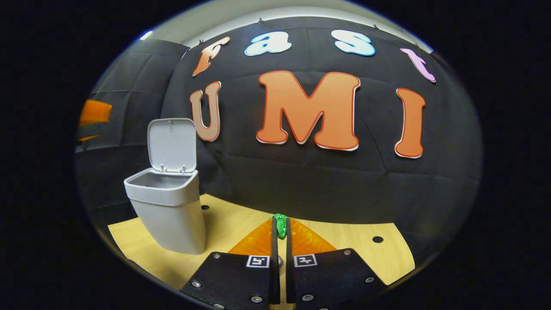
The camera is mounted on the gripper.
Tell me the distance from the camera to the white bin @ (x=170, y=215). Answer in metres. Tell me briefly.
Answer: About 0.220 meters.
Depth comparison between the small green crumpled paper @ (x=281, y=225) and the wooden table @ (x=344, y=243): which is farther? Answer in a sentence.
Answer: The more distant is the wooden table.
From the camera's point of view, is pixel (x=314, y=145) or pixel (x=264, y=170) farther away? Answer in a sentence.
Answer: That would be pixel (x=264, y=170).
